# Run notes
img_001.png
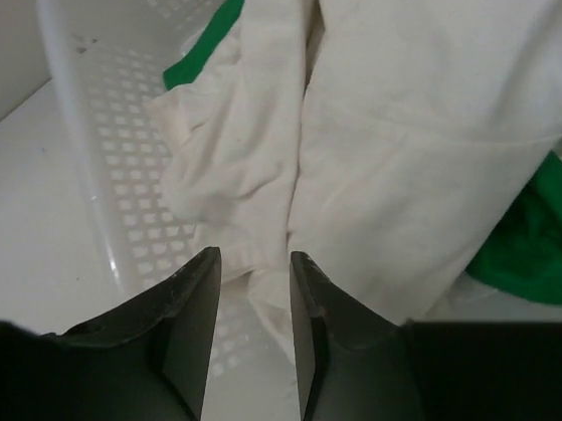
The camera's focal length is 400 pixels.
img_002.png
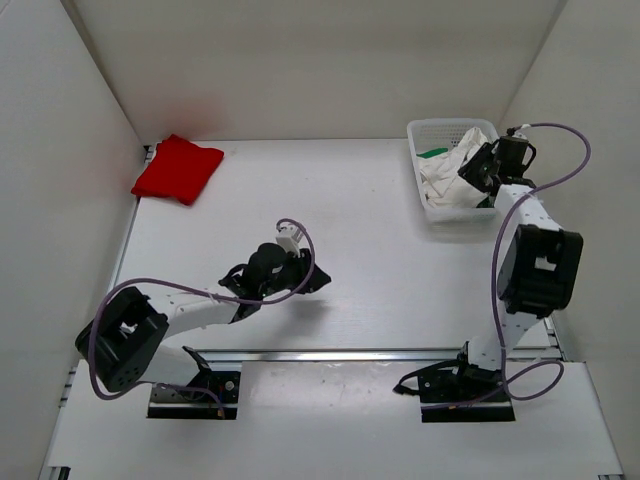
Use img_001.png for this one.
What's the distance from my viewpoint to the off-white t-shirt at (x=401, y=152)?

18.4 centimetres.

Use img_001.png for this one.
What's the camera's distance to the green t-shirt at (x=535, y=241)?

19.5 centimetres.

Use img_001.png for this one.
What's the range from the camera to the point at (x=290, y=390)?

29.1 centimetres.

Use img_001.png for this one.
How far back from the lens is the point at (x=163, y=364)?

7.2 centimetres.

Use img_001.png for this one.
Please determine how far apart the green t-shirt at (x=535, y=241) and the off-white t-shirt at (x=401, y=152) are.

8.2 centimetres.

